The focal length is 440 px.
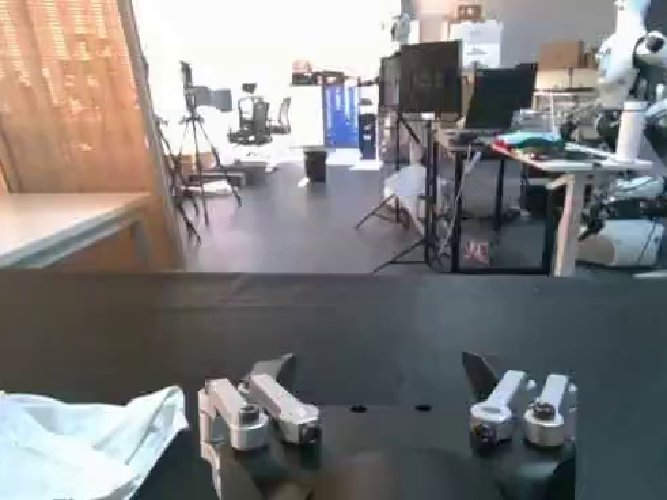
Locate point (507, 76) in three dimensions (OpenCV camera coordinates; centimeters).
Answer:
(143.9, -143.0, 357.8)

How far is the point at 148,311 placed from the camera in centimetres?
59.8

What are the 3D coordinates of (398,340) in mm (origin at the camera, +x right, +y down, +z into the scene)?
(74, 101, 493)

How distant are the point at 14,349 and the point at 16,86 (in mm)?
1279

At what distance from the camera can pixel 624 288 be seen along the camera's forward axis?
0.579 metres

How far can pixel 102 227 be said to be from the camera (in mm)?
1128

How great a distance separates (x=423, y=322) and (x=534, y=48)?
23.959 feet

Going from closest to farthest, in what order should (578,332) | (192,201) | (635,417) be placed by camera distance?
(635,417), (578,332), (192,201)

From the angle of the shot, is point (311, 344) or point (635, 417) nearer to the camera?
point (635, 417)

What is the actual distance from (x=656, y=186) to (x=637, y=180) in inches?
3.21

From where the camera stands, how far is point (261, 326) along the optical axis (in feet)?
1.762

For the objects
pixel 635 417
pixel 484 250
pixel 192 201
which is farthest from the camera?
pixel 192 201

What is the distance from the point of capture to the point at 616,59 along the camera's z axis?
7.885 feet

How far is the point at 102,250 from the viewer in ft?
4.206

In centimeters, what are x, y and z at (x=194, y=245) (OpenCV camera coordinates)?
(-103.6, -3.5, 339.7)

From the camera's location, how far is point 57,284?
0.707m

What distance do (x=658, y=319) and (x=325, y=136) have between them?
6777mm

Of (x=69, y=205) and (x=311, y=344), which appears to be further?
(x=69, y=205)

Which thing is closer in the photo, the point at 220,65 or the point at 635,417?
the point at 635,417

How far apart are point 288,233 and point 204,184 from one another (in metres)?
2.079

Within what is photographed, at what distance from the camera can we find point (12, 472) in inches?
12.52

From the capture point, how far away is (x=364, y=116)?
6777 millimetres

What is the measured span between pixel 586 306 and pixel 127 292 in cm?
63.3
